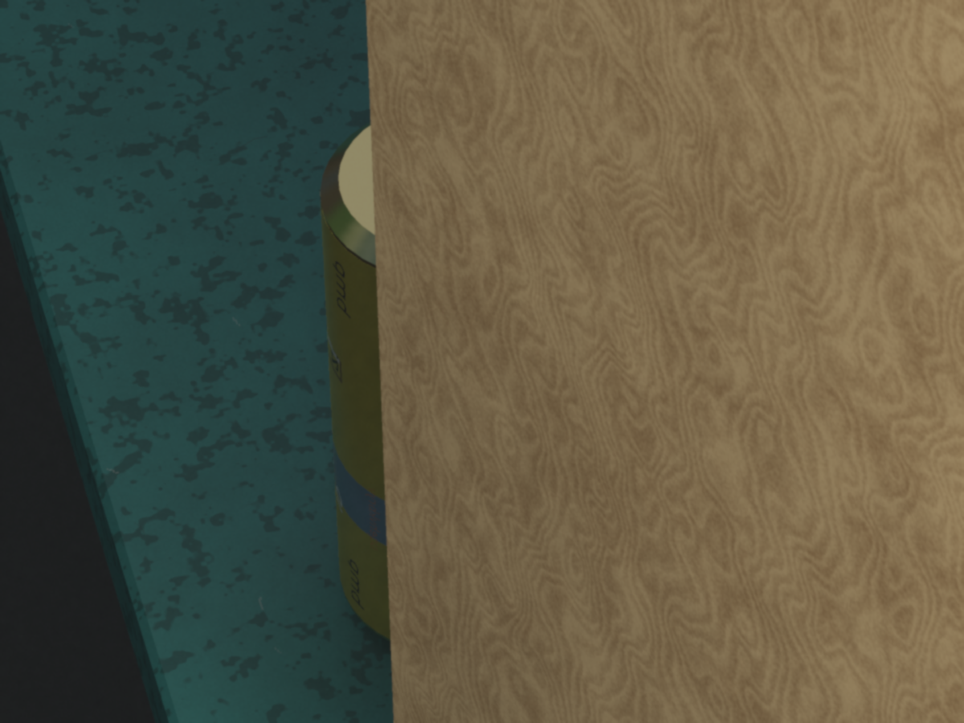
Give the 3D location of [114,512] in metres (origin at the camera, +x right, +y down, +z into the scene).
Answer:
(-0.088, 0.036, 1.015)

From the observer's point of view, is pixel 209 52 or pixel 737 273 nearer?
pixel 737 273

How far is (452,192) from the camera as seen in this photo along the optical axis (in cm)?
66.7

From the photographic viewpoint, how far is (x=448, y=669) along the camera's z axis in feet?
2.50

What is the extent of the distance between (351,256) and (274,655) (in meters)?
0.13

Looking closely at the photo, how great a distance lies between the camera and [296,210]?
1083 mm

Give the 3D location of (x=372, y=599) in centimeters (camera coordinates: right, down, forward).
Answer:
(-2.5, 5.5, 97.5)

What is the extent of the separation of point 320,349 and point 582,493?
391 mm

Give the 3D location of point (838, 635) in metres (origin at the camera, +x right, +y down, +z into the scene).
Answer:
(0.050, 0.038, 0.589)

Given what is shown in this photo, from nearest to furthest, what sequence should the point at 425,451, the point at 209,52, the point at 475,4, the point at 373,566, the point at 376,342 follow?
the point at 475,4
the point at 425,451
the point at 376,342
the point at 373,566
the point at 209,52

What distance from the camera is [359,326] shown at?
2.978ft

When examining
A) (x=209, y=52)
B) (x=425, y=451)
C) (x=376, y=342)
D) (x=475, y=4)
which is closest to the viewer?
(x=475, y=4)

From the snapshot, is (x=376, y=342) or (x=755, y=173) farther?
(x=376, y=342)

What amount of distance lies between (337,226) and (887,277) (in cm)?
37.4

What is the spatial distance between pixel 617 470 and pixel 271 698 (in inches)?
13.53

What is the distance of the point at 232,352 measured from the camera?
1.05 m

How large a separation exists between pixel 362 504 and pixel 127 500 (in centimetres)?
8.7

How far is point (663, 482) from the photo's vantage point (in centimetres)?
62.9

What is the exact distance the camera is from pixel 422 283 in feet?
2.29

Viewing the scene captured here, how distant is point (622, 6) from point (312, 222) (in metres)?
0.51

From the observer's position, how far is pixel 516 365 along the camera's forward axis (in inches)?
26.36

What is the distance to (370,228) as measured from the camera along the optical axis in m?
0.89
